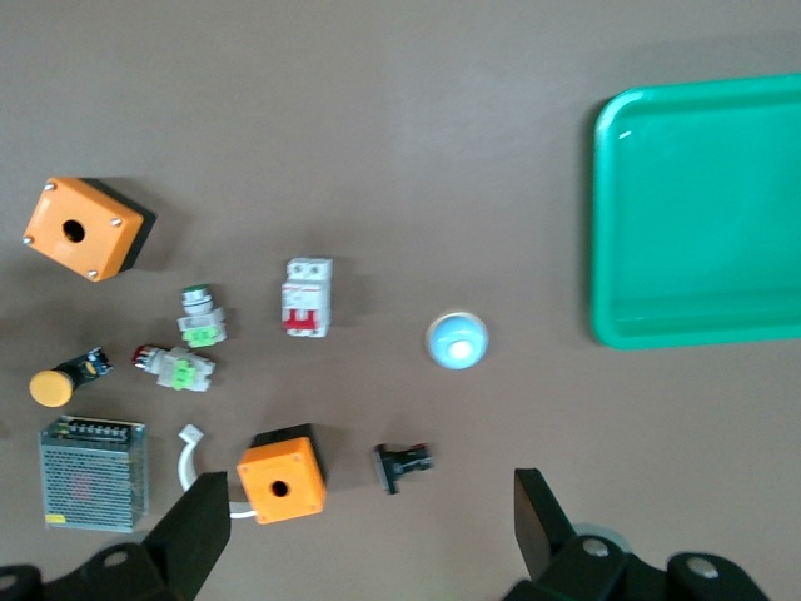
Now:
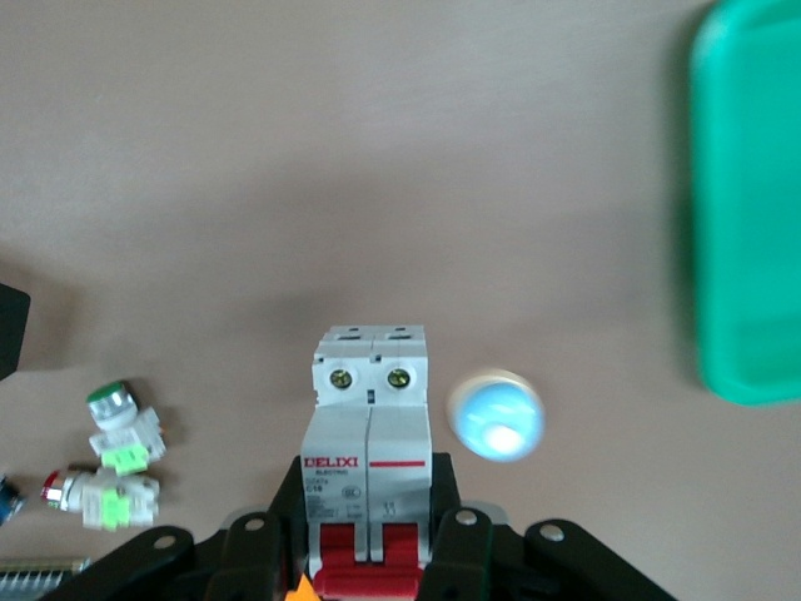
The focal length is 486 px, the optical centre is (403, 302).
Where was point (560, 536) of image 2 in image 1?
on the gripper
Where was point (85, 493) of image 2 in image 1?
[165, 360]
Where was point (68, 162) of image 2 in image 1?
[206, 132]
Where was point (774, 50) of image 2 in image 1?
[643, 131]
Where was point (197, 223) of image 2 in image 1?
[281, 183]
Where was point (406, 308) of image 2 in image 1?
[407, 259]
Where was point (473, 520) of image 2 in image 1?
on the gripper
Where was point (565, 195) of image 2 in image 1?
[516, 199]
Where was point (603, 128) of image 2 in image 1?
[543, 161]
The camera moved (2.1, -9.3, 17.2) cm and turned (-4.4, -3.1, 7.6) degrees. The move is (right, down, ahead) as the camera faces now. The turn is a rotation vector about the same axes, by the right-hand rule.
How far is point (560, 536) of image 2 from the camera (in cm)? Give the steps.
In image 1: it moves with the camera, so can't triangulate
Depth ≈ 10.5 cm
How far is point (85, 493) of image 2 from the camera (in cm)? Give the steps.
In image 1: (165, 360)
Lens distortion: small
Without the rotation = (165, 360) rotated by (4.4, 3.1, -7.6) degrees = (205, 350)
Shift in y = 350 - 493 = -143 px
Pixels from centre = 350 - 302 = 48 px
Depth = (focal length · move down - pixels from centre · move ahead) / shift = (486 · (-9.3) - 48 · 17.2) / (-143) = (-4519.8 - 825.6) / (-143) = -5345.4 / (-143) = 37.4 cm
